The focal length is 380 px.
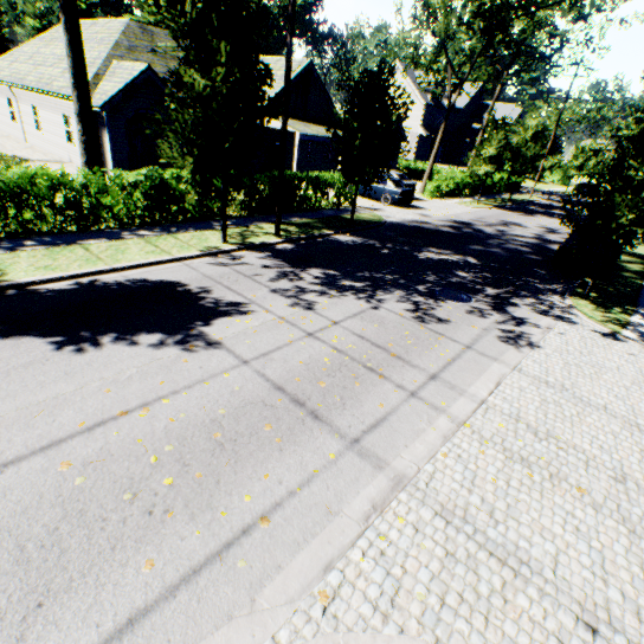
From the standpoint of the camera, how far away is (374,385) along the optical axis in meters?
7.08

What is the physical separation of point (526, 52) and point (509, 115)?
3731 centimetres

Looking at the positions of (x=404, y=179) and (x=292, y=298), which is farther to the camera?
(x=404, y=179)

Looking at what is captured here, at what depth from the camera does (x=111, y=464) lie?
16.2 feet

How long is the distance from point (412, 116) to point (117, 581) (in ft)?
188

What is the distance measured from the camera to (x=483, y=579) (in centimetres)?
408

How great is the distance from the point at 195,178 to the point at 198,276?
3.52 meters

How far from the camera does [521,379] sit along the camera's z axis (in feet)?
25.7

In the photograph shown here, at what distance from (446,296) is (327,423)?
23.4ft

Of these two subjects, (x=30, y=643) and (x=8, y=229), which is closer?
(x=30, y=643)

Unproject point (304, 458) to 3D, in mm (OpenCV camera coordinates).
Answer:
(-231, 1944, 5353)

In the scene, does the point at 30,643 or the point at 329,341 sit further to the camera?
the point at 329,341

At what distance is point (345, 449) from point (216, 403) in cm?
221

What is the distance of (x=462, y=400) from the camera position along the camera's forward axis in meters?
6.97

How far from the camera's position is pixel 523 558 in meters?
4.33

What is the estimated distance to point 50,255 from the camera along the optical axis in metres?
10.4

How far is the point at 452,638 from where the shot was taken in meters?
3.55

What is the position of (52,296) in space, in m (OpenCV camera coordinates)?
(-5.94, -0.55, 8.67)

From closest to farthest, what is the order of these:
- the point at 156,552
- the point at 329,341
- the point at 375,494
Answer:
the point at 156,552, the point at 375,494, the point at 329,341

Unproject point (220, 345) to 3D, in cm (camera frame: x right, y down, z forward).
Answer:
(-201, 47, 770)

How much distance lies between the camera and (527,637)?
3615 mm

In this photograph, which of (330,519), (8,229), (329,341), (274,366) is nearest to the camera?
(330,519)

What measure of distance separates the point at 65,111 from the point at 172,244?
1546 cm
